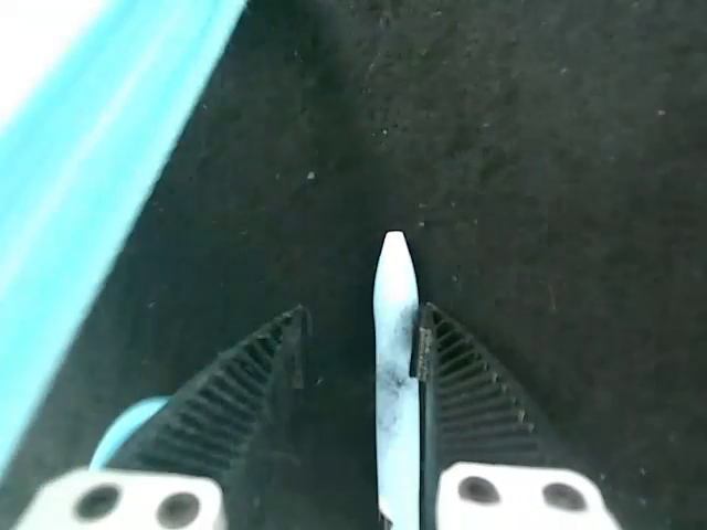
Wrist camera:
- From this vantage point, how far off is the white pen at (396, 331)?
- Around 13.2 cm
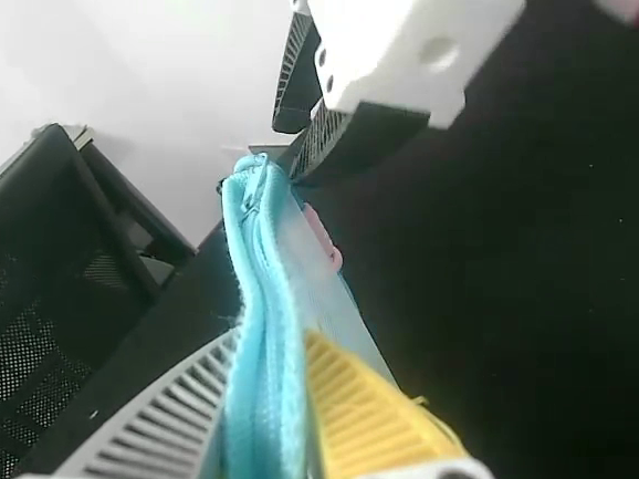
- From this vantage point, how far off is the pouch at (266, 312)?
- Around 12.4 cm
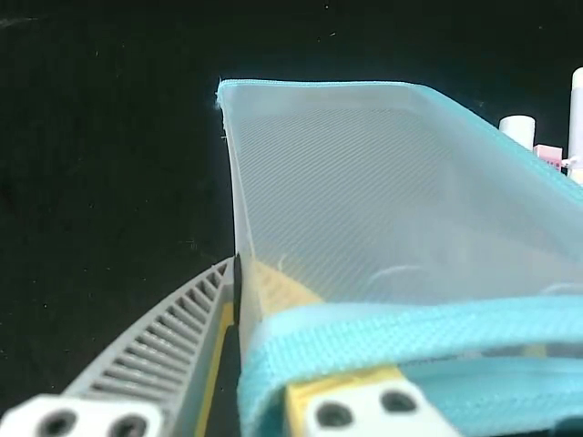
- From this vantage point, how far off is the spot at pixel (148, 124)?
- Around 29.3 cm
